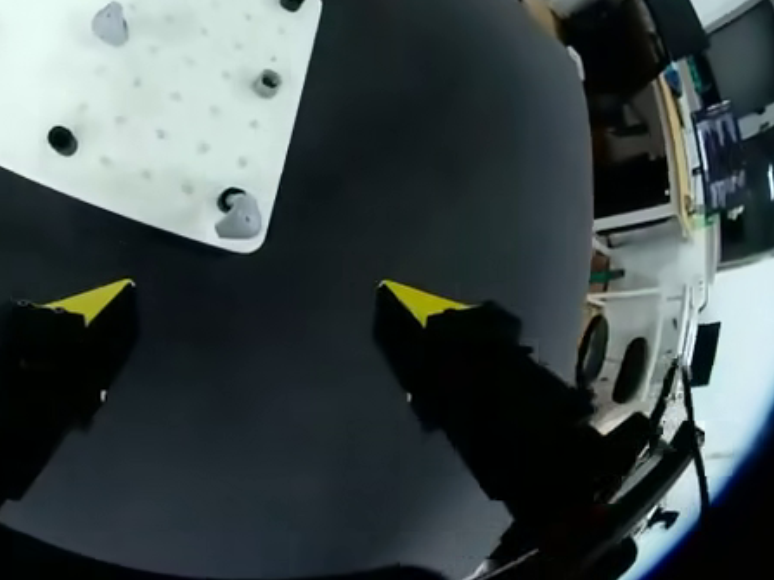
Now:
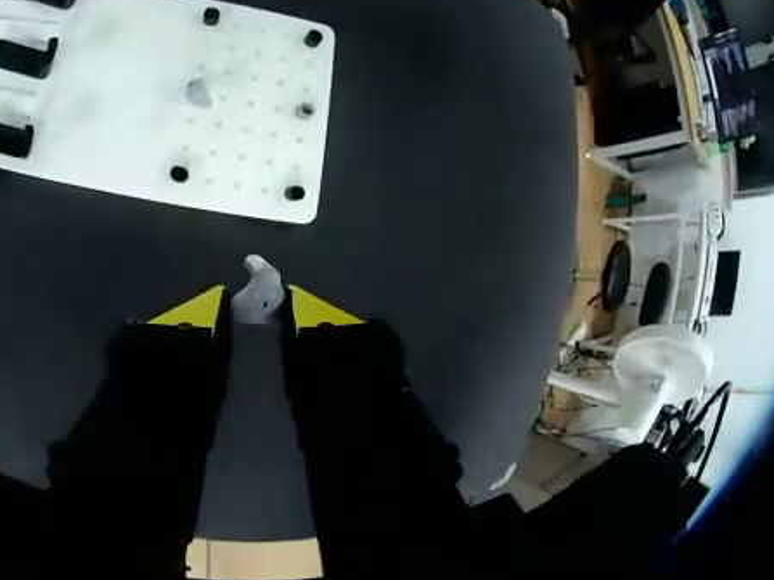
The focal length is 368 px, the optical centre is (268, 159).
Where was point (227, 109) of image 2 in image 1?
[156, 65]
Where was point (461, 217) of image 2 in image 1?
[469, 269]
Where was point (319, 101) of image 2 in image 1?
[289, 76]
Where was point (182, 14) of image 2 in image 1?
out of view
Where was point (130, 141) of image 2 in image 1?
[16, 87]
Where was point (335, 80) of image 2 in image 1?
[315, 55]
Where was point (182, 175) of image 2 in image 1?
[66, 144]
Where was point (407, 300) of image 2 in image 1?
[389, 381]
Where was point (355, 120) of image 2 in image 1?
[339, 114]
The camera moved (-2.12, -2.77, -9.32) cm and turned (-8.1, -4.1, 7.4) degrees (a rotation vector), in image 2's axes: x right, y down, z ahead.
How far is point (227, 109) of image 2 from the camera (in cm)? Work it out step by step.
Same point in image 1: (156, 65)
Lens distortion: small
Corrected for the turn = (156, 65) rotated by (8.1, 4.1, -7.4) degrees = (165, 24)
Shift in y = 24 − 109 = -85 px
Pixels from centre = 24 − 159 = -135 px
Depth = (focal length × move down − pixels from centre × move ahead) ÷ shift = (368 × (-2.77) − (-135) × (-9.32)) ÷ (-85) = (-1019.36 − 1258.2) ÷ (-85) = -2277.56 ÷ (-85) = 26.8 cm
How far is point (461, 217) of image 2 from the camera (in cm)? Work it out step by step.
Same point in image 1: (469, 269)
Lens distortion: too large to triangulate
Depth ≈ 29.8 cm
